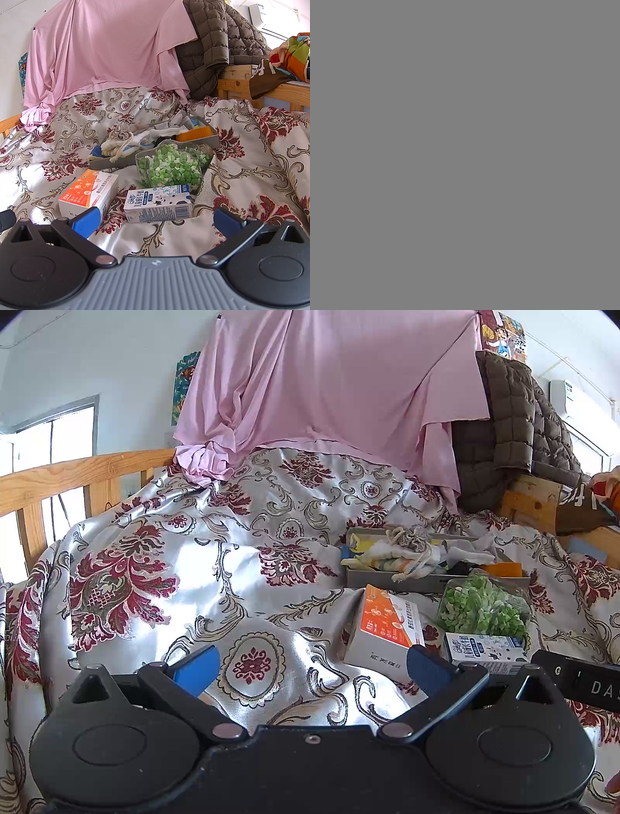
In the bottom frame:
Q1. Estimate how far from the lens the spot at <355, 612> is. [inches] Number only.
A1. 14

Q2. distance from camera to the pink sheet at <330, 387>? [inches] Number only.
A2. 40

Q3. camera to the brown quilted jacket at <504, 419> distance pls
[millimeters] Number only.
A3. 698

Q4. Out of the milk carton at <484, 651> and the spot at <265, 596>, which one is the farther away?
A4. spot at <265, 596>

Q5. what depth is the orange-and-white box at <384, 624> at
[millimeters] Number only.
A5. 307

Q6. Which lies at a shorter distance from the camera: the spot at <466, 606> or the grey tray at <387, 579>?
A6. spot at <466, 606>

